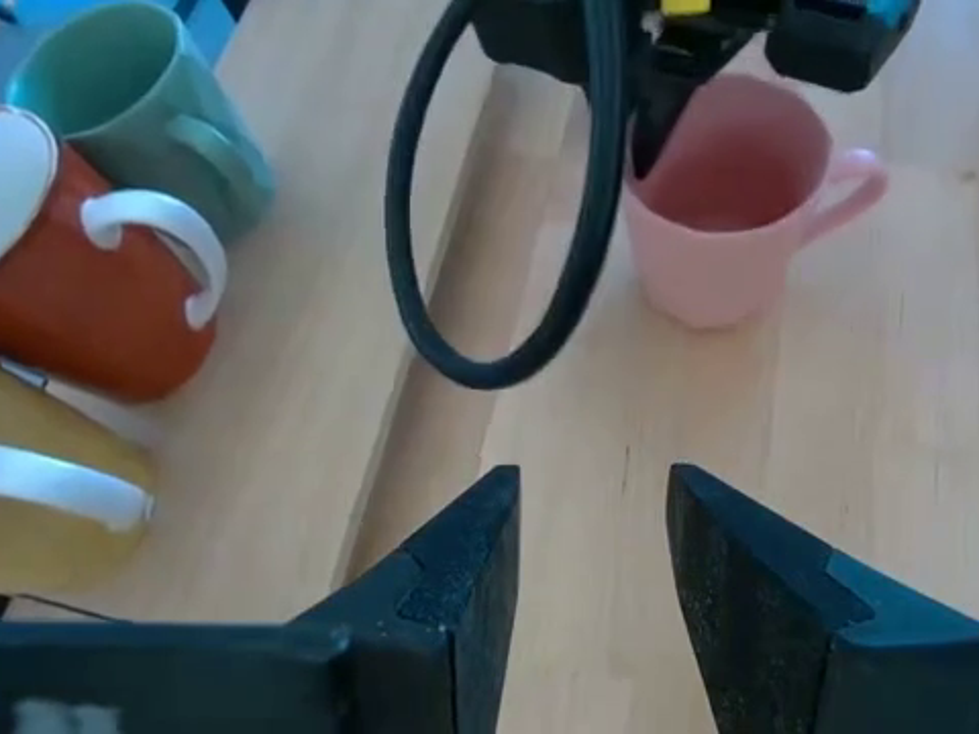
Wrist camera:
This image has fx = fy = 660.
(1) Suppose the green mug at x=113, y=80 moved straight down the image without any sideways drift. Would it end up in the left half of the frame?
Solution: Yes.
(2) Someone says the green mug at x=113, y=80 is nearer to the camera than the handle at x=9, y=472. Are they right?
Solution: No.
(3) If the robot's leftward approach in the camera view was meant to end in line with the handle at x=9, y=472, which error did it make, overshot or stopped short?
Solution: Stopped short.
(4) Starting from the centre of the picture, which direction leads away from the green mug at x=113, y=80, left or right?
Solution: Right.
